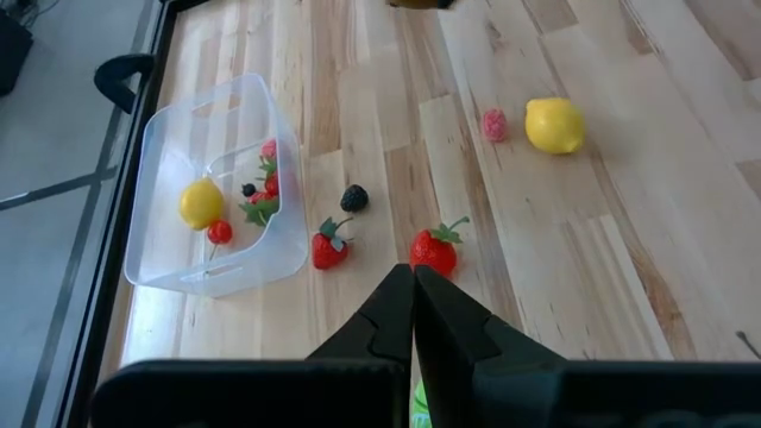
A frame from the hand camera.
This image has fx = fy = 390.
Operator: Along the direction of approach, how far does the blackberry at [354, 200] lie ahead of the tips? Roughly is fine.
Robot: Around 9 inches forward.
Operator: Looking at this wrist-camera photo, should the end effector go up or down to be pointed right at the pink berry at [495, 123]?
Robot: Head up to aim at the pink berry at [495, 123].
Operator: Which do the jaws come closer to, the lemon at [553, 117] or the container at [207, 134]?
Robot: The lemon is nearer.
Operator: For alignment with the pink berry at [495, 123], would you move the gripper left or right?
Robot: From what I can see, right.
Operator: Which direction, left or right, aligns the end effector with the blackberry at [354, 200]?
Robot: Looks like left.
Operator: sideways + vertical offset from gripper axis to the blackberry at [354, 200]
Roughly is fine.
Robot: Aligning the claw with the blackberry at [354, 200] in the gripper's own frame takes 1 inch left and 2 inches down.
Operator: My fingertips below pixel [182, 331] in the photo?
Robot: No.
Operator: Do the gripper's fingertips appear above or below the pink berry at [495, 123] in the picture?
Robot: The gripper's fingertips appear below the pink berry at [495, 123] in the picture.
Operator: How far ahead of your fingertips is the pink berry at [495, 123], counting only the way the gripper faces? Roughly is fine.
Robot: Looks like 10 inches.
